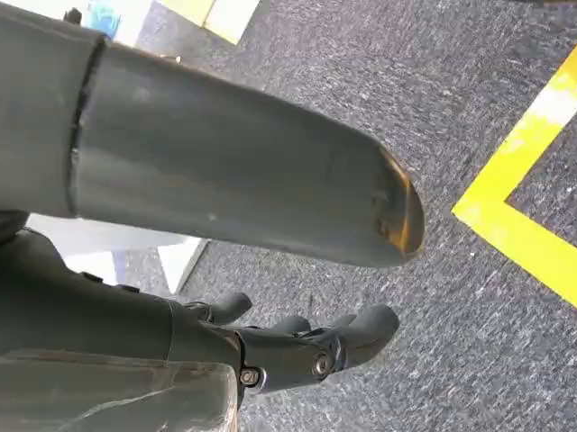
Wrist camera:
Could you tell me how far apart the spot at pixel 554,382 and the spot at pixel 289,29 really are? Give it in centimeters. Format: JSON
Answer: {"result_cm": 111.4}
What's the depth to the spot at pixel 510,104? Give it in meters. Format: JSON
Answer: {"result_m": 0.638}
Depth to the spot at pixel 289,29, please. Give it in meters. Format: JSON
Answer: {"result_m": 1.201}
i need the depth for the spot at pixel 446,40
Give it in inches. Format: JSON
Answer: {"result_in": 30.2}
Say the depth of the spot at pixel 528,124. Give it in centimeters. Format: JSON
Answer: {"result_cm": 60.8}
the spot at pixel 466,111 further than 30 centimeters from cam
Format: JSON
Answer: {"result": true}
